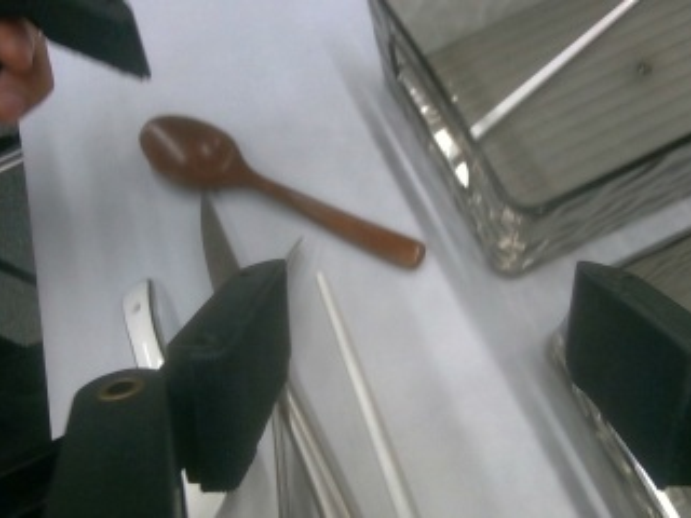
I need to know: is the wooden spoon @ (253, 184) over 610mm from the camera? No.
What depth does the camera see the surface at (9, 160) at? 1243mm.
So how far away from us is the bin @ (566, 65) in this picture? 256mm.
